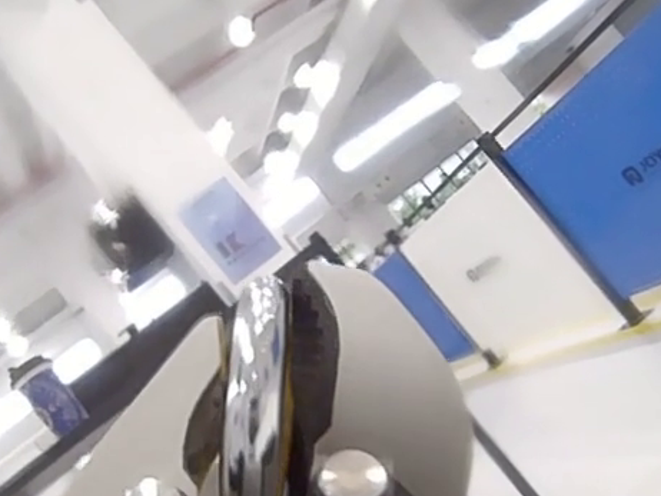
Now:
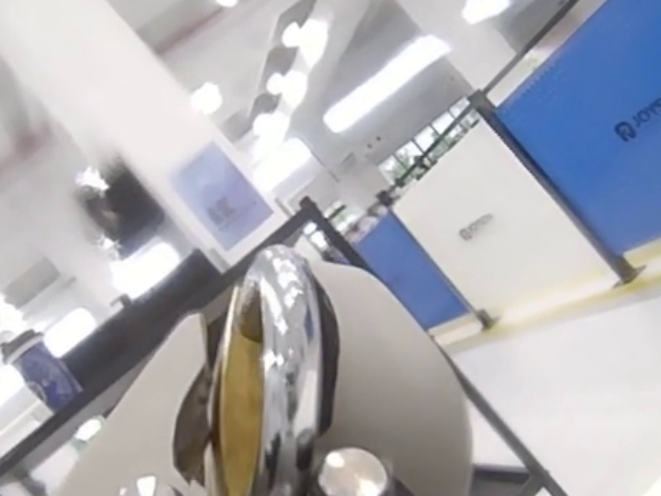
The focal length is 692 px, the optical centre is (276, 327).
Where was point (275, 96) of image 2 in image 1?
[286, 135]
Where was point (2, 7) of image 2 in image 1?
[22, 42]
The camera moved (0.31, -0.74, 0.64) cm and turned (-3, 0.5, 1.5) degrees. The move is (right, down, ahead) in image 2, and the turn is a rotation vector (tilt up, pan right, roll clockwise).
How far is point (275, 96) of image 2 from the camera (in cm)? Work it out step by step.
In image 1: (286, 135)
Lens distortion: small
With the camera's turn undone = (286, 135) rotated by (3, -0.5, -1.5) degrees = (274, 95)
Disparity in x = 274 - 275 = -1 px, too small to triangulate
Estimated depth ~ 665.1 cm
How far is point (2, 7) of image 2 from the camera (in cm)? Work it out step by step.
In image 1: (22, 42)
Lens distortion: small
With the camera's turn undone = (22, 42) rotated by (3, -0.5, -1.5) degrees = (1, 5)
Disparity in y = 5 - 7 = -2 px, too small to triangulate
Estimated depth ~ 298.4 cm
